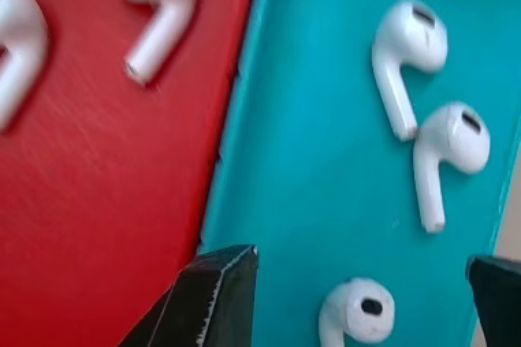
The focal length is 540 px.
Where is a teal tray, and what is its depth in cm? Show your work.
Position in the image: (308, 114)
Edges: (223, 142), (502, 216)
Apparent size = sqrt((502 - 223)**2 + (216 - 142)**2) = 289 px
Physical size ~ 7.4 cm
Distance = focal length * physical size / apparent size = 540 * 7.4 / 289 = 13.8 cm
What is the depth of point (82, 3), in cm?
12.2
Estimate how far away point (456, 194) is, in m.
0.139
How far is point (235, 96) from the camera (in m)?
0.124
